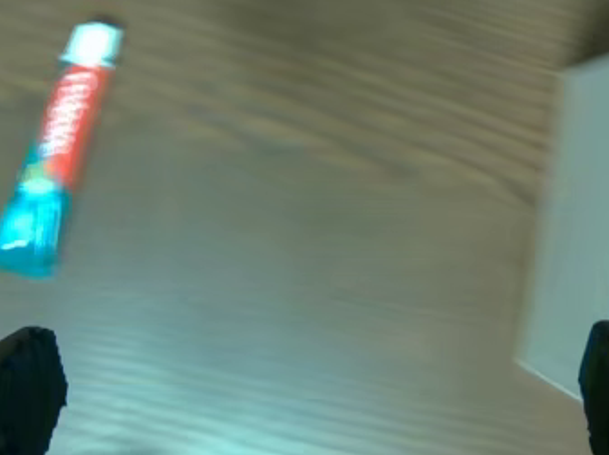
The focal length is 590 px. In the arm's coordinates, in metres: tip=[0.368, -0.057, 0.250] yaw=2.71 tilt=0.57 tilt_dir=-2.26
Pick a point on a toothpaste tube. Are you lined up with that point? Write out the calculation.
Toothpaste tube: pixel (24, 251)
Spot straight below the gripper: (235, 244)
Offset right in the image ≈ -0.116 m
Offset up in the image ≈ -0.003 m
Image right, in the arm's axes = (cos(yaw), sin(yaw)) = (cos(2.71), sin(2.71)) = (-0.908, 0.418)
Image up, in the arm's axes = (-sin(yaw), cos(yaw)) = (-0.418, -0.908)
Move = offset right · image right + offset up · image up = -0.116 · (-0.908, 0.418) + (-0.003) · (-0.418, -0.908) = (0.107, -0.046) m
Goal = tip + move = (0.368, -0.057) + (0.107, -0.046) = (0.475, -0.103) m
Distance to move = √(0.107² + (-0.046)²) = 0.116 m
Lined up (within 0.02 m)? 0.116 ≥ 0.02, so no
